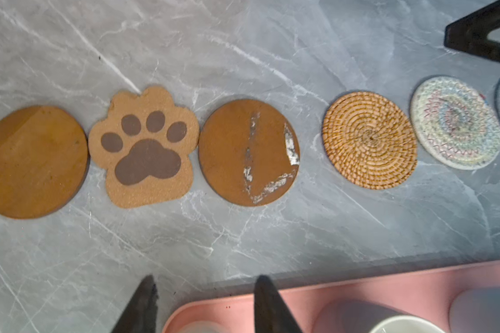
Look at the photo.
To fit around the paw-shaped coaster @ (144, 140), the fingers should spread 11.3 centimetres.
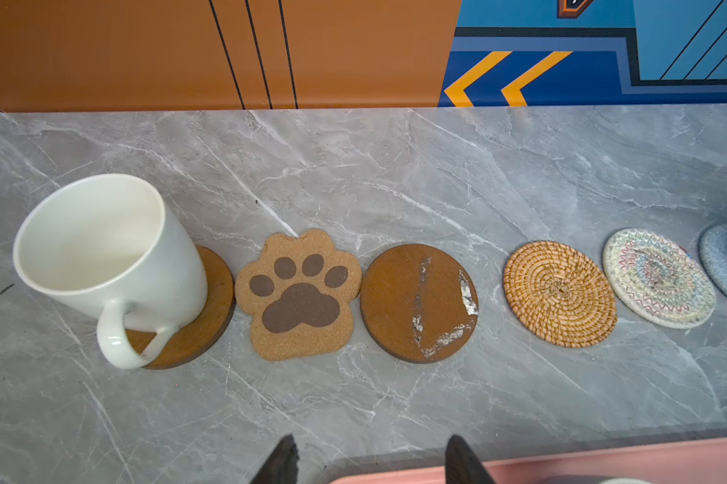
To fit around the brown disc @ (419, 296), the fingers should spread 10.8 centimetres.
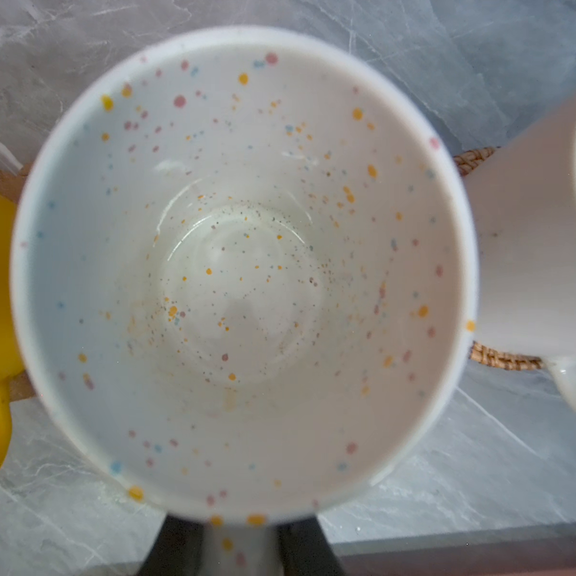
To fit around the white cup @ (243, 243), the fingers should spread 8.8 centimetres.
